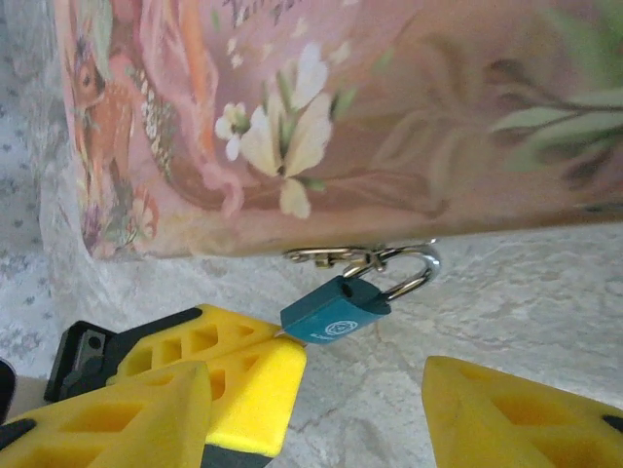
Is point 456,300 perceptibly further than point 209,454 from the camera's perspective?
Yes

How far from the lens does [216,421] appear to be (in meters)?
0.112

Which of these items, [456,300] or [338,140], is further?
[456,300]

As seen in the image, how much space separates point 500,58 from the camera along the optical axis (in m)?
0.052

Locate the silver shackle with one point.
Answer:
(419, 277)

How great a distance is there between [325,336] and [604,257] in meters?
0.087

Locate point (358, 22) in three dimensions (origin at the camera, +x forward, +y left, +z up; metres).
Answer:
(0.065, -0.008, 0.036)

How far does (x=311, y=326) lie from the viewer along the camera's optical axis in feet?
0.367

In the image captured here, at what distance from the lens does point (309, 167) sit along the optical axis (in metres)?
0.077

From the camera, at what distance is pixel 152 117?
0.371 feet

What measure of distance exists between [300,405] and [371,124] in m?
0.181

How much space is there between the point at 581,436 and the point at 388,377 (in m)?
0.114

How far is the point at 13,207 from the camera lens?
56.3 cm

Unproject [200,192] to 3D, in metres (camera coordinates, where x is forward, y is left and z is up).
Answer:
(0.101, 0.030, 0.011)

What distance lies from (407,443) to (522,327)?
2.96 inches

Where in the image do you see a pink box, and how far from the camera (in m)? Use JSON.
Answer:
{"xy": [341, 117], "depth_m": 0.070}

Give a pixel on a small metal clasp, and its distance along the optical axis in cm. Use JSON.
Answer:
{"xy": [326, 255], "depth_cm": 8.8}

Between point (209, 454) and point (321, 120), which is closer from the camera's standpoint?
point (321, 120)

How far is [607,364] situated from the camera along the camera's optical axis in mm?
114

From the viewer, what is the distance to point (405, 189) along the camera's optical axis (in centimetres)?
6.4
